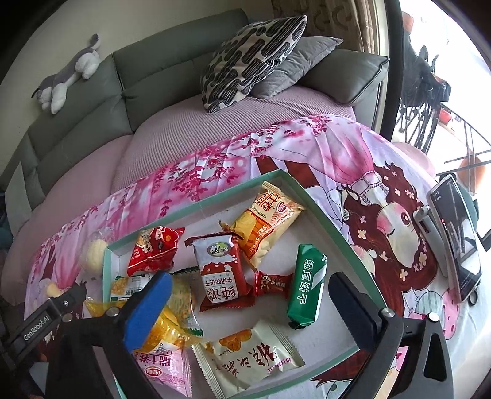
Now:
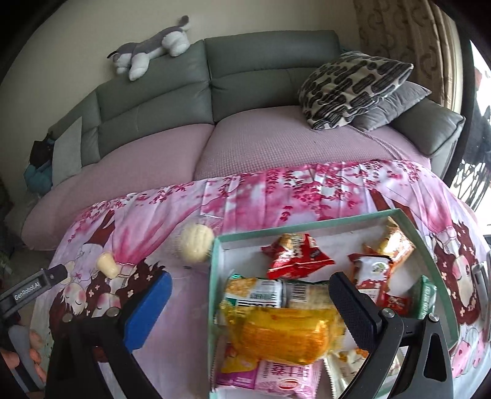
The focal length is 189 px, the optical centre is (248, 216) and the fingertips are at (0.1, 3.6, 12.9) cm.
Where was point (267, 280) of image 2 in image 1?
[134, 277]
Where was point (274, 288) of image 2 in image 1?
[140, 283]
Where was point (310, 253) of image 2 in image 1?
[157, 245]
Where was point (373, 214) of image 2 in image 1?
[244, 185]
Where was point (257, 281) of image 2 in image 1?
[128, 279]
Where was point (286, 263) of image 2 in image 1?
[140, 259]
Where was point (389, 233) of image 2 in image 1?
[254, 201]
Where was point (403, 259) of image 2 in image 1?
[278, 228]
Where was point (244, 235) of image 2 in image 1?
[125, 239]
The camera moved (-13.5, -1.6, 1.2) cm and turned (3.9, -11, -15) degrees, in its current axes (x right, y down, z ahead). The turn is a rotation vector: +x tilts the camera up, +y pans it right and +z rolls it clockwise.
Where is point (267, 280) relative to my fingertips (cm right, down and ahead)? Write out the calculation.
Match in image 1: (134, 277)
Lens distortion: too large to triangulate
Depth by eye: about 19.9 cm
Right of the camera: about 2.0 cm
Down from the camera: about 7.1 cm
From the fingertips = (right, down, depth) - fingertips = (2.0, 7.1, 19.9) - (0.1, 3.6, 12.9) = (1.9, 3.5, 7.0) cm
Would the fingertips close on that exact spot? no
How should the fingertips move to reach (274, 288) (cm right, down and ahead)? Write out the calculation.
Match in image 1: (140, 283)
Lens distortion: too large to triangulate
Depth by eye: about 19.3 cm
Right of the camera: about 2.8 cm
Down from the camera: about 7.7 cm
From the fingertips = (right, down, depth) - fingertips = (2.8, 7.7, 19.3) - (0.1, 3.6, 12.9) = (2.7, 4.1, 6.4) cm
Would the fingertips close on that exact spot? no
